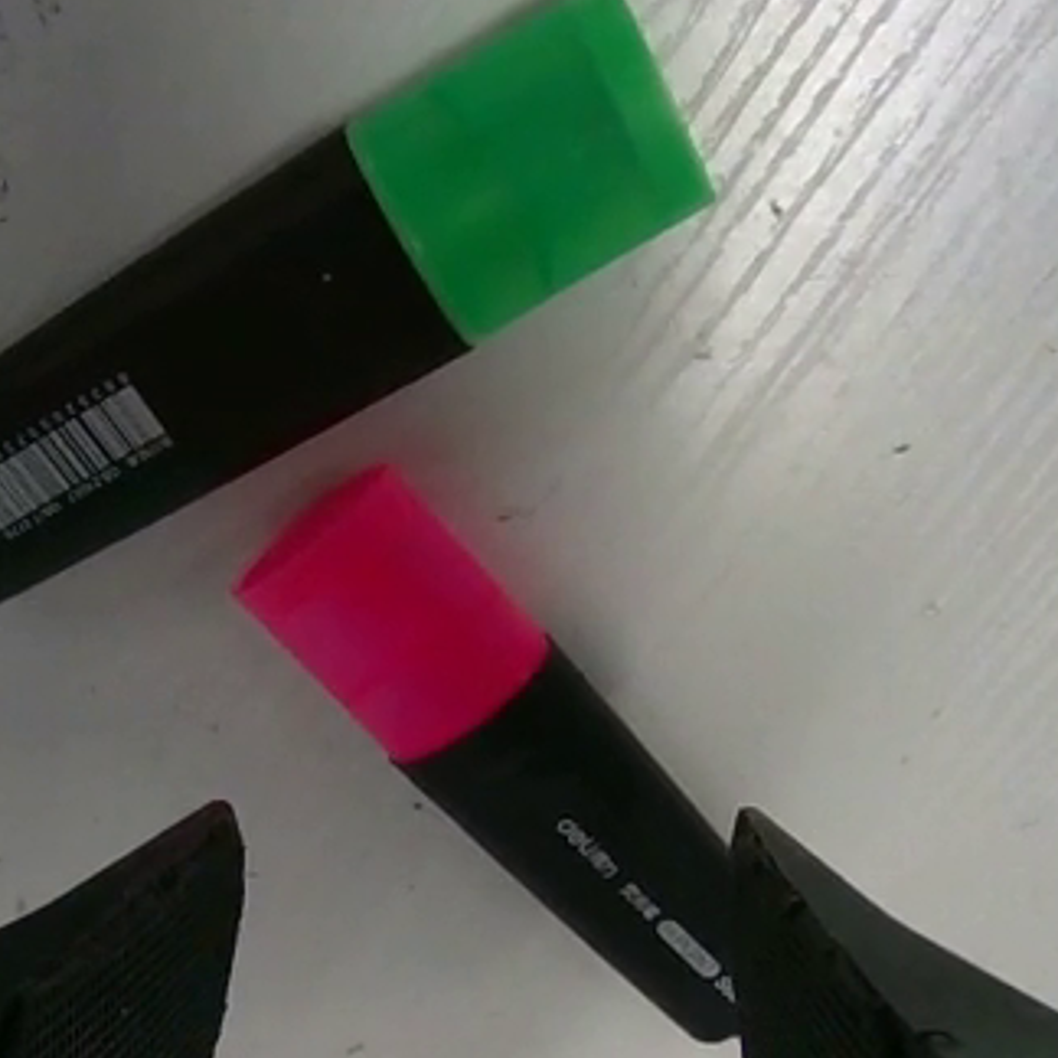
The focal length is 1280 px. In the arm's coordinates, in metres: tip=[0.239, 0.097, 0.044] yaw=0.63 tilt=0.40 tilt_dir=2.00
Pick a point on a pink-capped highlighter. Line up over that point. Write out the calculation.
Pink-capped highlighter: pixel (484, 733)
Going straight down, the gripper lands at: (472, 750)
Error right in the picture: about 0.002 m
Error up in the picture: about 0.002 m
Picture right, in the arm's axes = (cos(yaw), sin(yaw)) = (cos(0.63), sin(0.63)) = (0.808, 0.589)
Picture up, in the arm's axes = (-sin(yaw), cos(yaw)) = (-0.589, 0.808)
Move = error right * picture right + error up * picture up = 0.002 * (0.808, 0.589) + 0.002 * (-0.589, 0.808) = (0.000, 0.003) m
Target = tip + move = (0.239, 0.097) + (0.000, 0.003) = (0.239, 0.100) m
Length of the move = sqrt(0.000^2 + 0.003^2) = 0.003 m
Lined up already (within 0.02 m)? 0.003 < 0.02, so yes
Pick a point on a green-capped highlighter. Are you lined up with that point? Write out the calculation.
Green-capped highlighter: pixel (272, 298)
Going straight down, the gripper lands at: (472, 750)
Error right in the picture: about -0.020 m
Error up in the picture: about 0.057 m
Picture right, in the arm's axes = (cos(yaw), sin(yaw)) = (cos(0.63), sin(0.63)) = (0.808, 0.589)
Picture up, in the arm's axes = (-sin(yaw), cos(yaw)) = (-0.589, 0.808)
Move = error right * picture right + error up * picture up = -0.020 * (0.808, 0.589) + 0.057 * (-0.589, 0.808) = (-0.050, 0.034) m
Target = tip + move = (0.239, 0.097) + (-0.050, 0.034) = (0.189, 0.131) m
Length of the move = sqrt((-0.050)^2 + 0.034^2) = 0.060 m
Lined up (within 0.02 m)? 0.060 >= 0.02, so no
